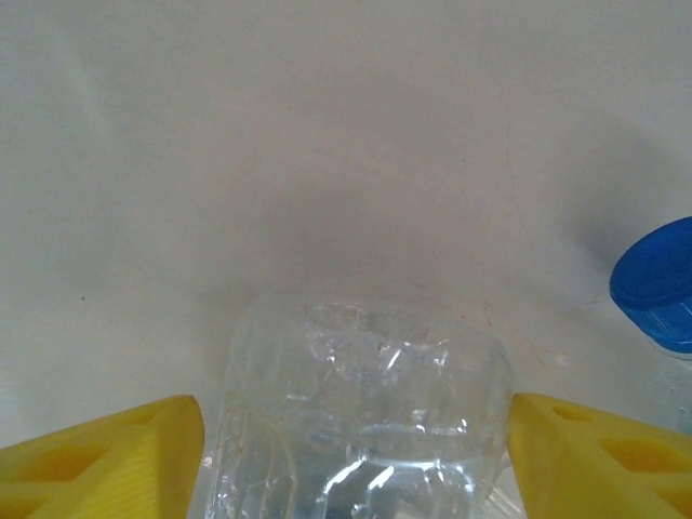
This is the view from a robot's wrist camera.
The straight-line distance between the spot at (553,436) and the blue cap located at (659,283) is 53 millimetres.
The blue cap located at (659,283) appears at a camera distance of 101 millimetres.
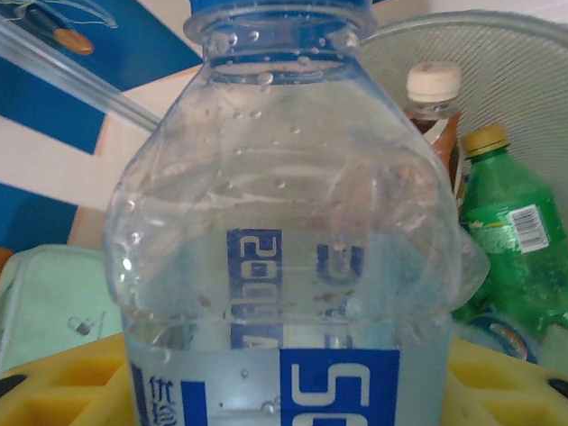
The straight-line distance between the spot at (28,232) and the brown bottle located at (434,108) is 685 millimetres.
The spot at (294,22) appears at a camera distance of 71 millimetres.
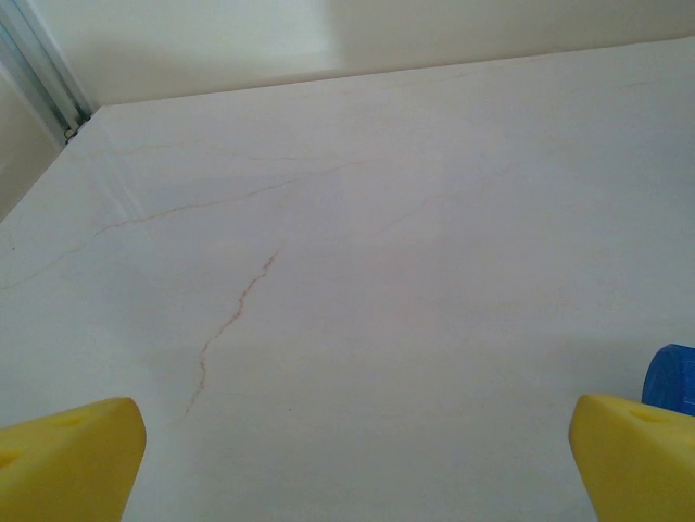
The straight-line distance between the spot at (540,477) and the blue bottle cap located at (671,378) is 54 millimetres.
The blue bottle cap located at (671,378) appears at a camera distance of 127 millimetres.
